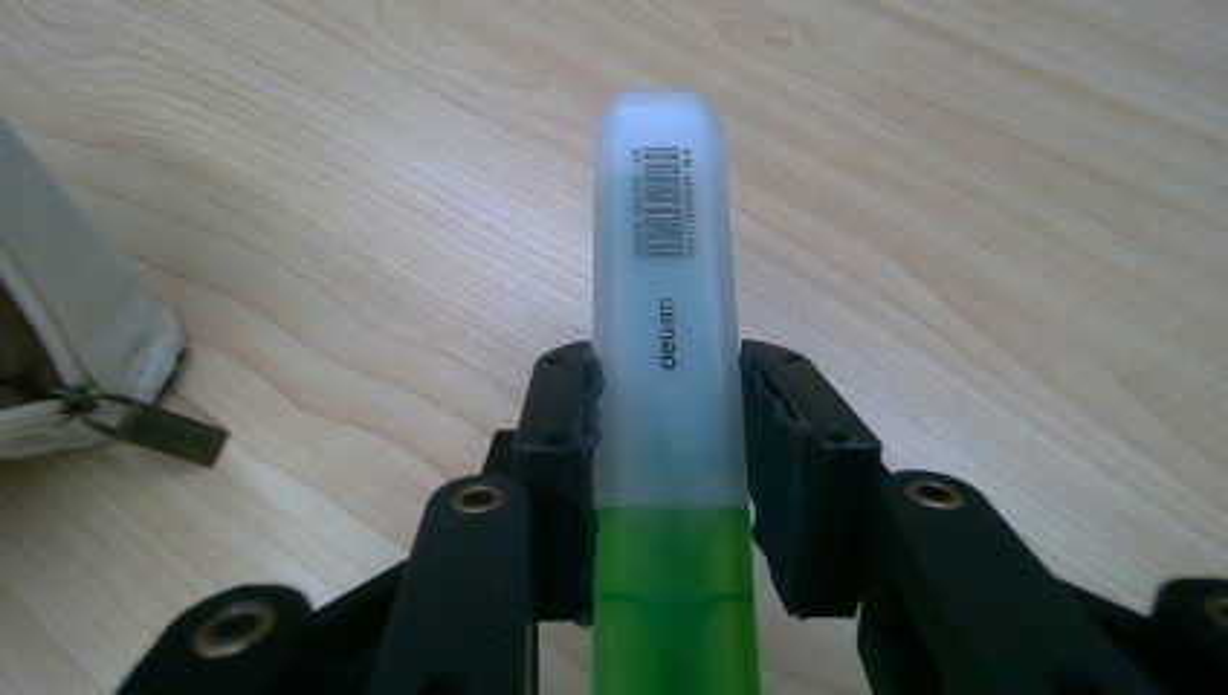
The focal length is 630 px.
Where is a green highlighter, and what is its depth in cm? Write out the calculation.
Position in the image: (667, 377)
Edge pixels: (603, 393), (739, 393)
Size in the image = 739 - 603 = 136 px
Physical size ≈ 1.9 cm
Distance from the camera = focal length * physical size / size in the image = 630 * 1.9 / 136 = 8.8 cm
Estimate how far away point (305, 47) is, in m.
0.217
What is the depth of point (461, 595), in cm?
5.5
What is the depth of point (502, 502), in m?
0.067
